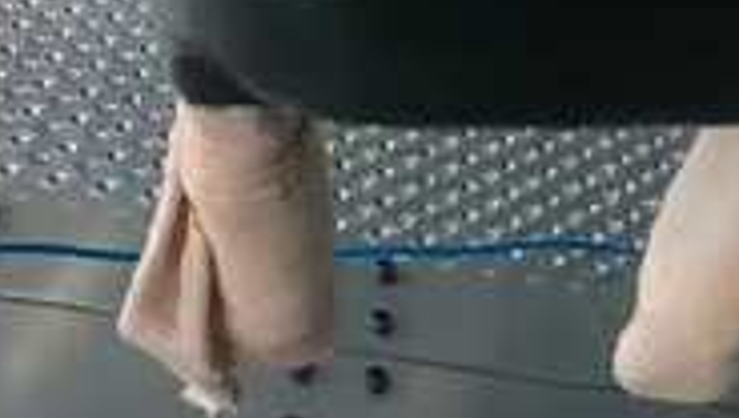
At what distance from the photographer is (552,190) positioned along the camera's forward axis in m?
0.58

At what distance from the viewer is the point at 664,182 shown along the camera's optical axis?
60.0 cm

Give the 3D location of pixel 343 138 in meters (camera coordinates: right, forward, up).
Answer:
(-0.012, 0.579, 0.033)

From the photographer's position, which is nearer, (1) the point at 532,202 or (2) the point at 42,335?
(2) the point at 42,335

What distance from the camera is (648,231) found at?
0.57m

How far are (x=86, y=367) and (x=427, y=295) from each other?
5.62 inches

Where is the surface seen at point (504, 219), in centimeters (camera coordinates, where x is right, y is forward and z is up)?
(6.2, 55.8, -0.5)

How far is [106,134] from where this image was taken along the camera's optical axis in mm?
551

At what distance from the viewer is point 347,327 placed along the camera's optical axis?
0.49 meters

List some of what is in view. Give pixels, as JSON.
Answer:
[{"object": "thin blue cable", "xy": [42, 251]}]

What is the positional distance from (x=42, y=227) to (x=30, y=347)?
0.205 feet

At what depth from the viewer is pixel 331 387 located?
1.538ft

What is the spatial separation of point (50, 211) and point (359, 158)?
143mm

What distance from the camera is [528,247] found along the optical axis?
54.0 centimetres

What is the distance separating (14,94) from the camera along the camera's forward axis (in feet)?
1.84

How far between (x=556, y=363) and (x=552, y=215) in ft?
0.30

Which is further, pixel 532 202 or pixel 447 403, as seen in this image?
pixel 532 202
